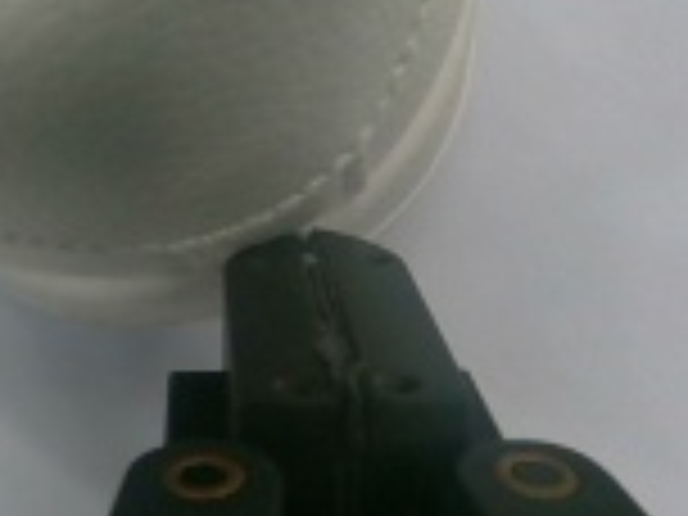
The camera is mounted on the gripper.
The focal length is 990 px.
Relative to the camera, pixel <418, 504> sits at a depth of 3.2 in.
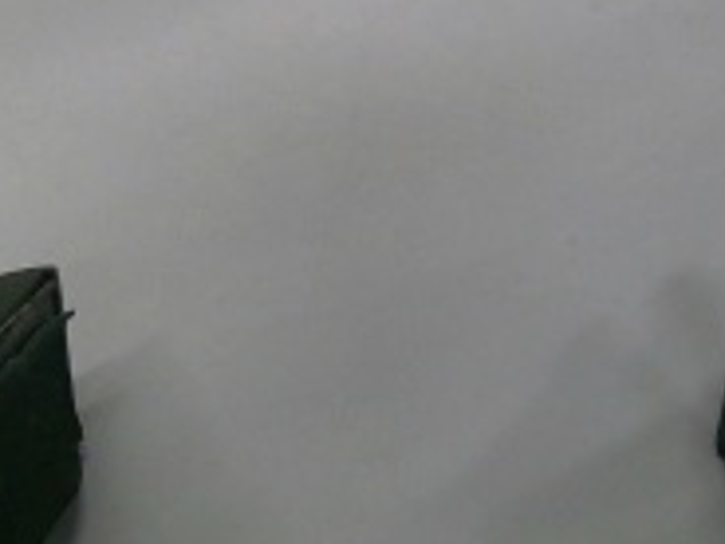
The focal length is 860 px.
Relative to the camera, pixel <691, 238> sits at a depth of 4.8 in.
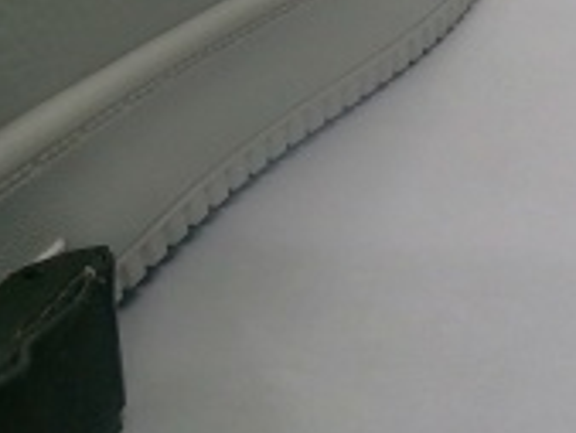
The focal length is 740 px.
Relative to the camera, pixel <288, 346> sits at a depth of 4.4 in.
